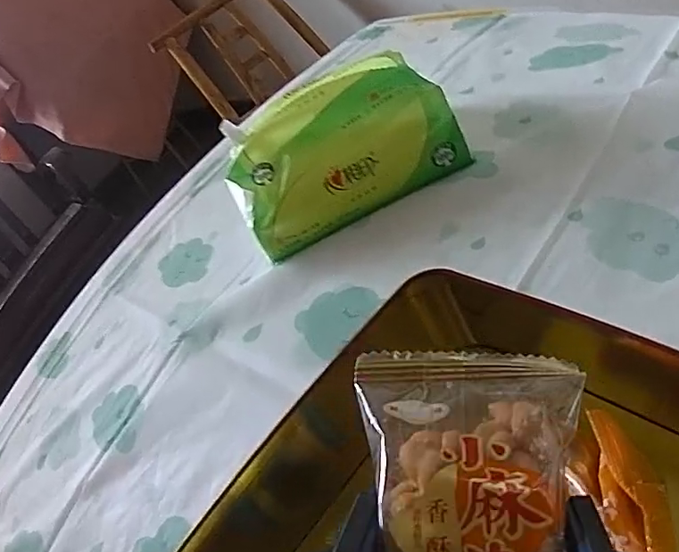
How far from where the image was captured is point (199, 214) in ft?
1.461

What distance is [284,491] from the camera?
179 millimetres

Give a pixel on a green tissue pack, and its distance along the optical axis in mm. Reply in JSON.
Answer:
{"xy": [350, 167], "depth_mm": 300}

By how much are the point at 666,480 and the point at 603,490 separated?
4.4 centimetres

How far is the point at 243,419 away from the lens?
26.0 cm

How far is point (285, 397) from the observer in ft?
0.836

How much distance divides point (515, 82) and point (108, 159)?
6.669 ft

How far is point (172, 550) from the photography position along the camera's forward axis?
0.227 m

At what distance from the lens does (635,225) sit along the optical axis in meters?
0.225

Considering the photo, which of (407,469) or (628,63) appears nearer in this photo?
(407,469)

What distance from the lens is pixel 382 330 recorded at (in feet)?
0.615

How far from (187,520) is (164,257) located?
24.0 cm

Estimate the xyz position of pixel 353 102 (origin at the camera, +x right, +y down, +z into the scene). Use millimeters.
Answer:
(4, -97, 299)

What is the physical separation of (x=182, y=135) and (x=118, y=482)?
223.7 cm

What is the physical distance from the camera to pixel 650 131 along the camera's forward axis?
266 millimetres

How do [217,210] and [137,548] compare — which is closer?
[137,548]

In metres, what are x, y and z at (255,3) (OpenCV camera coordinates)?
(-0.300, -0.844, 1.549)

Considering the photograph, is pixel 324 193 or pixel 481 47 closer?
pixel 324 193
